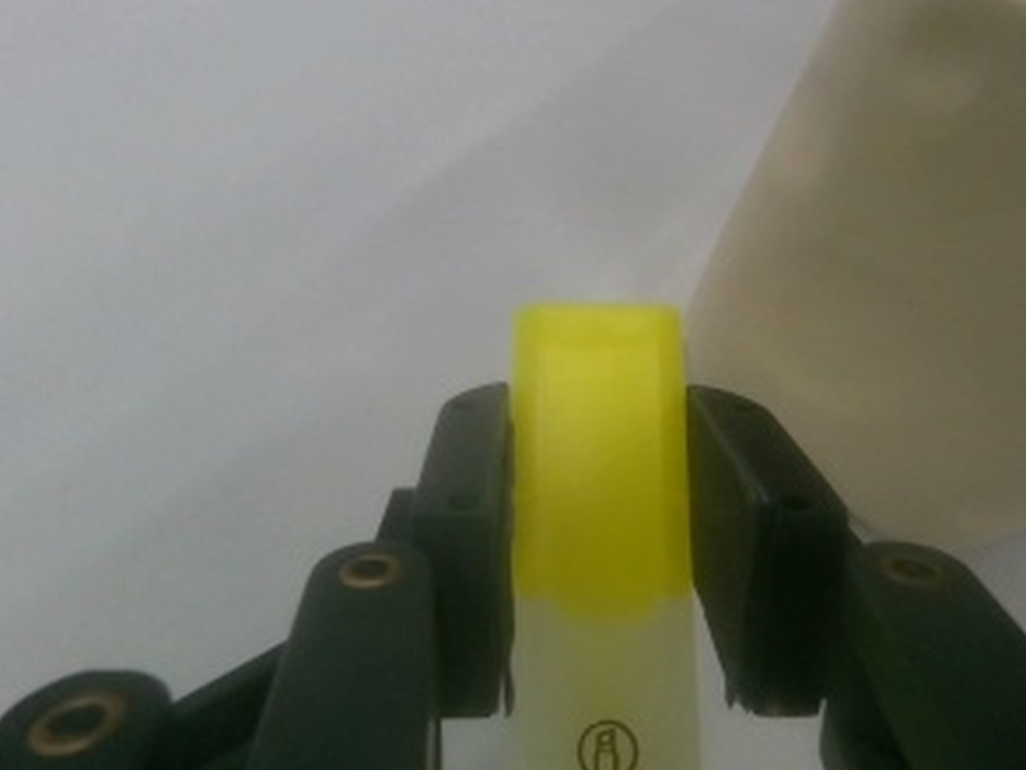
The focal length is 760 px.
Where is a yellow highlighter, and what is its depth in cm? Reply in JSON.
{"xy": [604, 740], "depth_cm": 7.9}
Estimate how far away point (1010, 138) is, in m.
0.092
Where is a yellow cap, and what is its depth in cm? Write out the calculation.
Pixel: (600, 362)
Endpoints: (597, 305), (603, 613)
Size in the image = √((603 - 597)² + (613 - 305)²) = 308 px
True size ≈ 3.6 cm
Depth = focal length × true size / size in the image = 760 × 3.6 / 308 = 8.9 cm
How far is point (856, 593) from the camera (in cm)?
6.7
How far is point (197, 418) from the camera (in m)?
0.164
